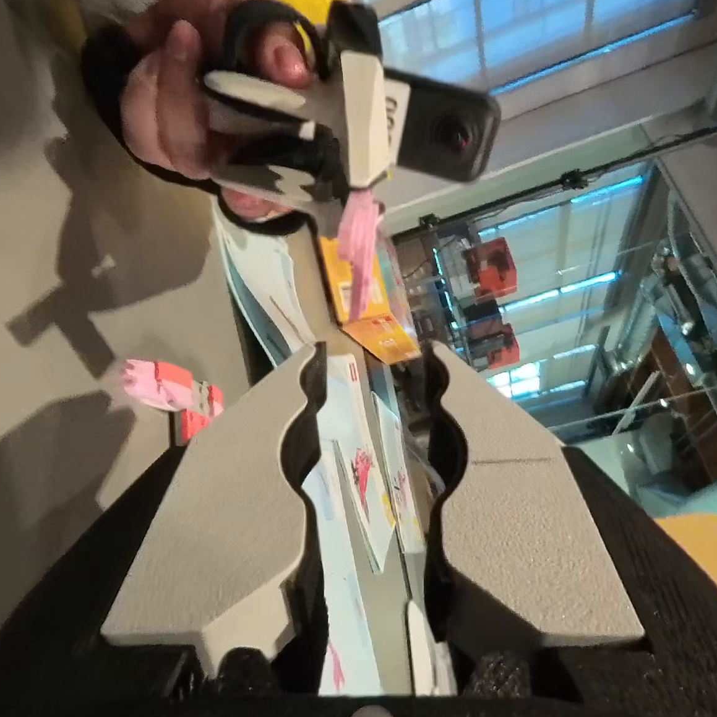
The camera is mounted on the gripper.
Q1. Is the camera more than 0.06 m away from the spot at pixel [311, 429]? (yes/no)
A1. yes

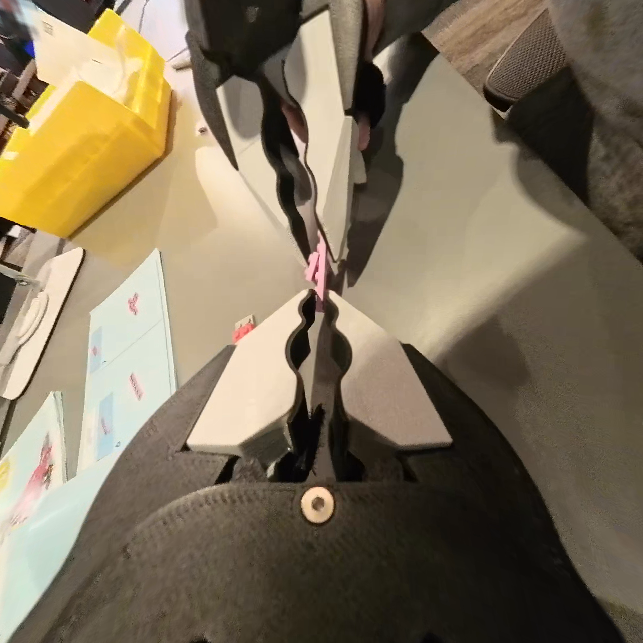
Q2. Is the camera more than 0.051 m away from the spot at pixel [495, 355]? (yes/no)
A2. yes

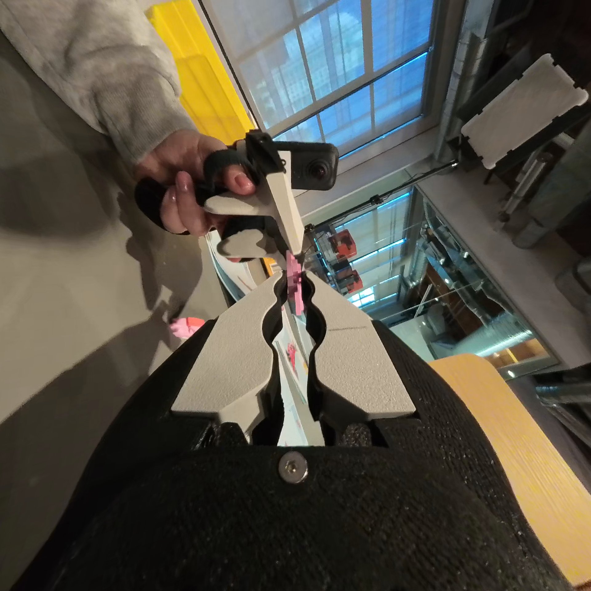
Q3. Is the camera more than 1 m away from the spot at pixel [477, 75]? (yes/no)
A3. yes

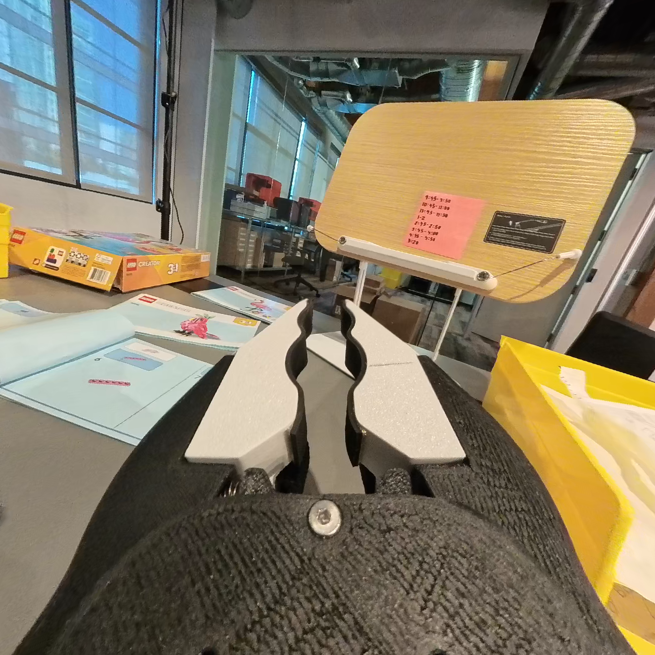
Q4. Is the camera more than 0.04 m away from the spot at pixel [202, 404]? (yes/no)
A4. yes

